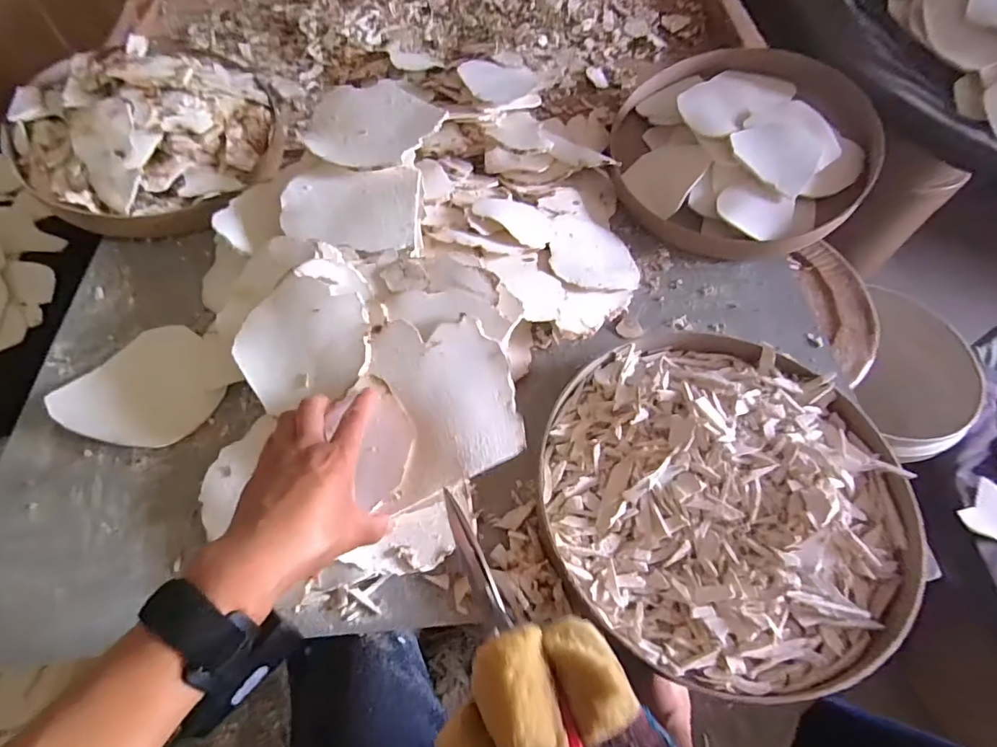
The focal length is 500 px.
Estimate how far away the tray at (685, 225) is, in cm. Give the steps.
Endpoints: (610, 154), (884, 154)
True span ~ 34.1 cm
Span in the image = 884 - 610 = 274 px
Depth = focal length * true span / span in the image = 500 * 34.1 / 274 = 62.2 cm
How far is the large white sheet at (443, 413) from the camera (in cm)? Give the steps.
Endpoints: (395, 321), (395, 513)
True span ~ 16.1 cm
Span in the image = 513 - 321 = 192 px
Depth = focal length * true span / span in the image = 500 * 16.1 / 192 = 41.9 cm
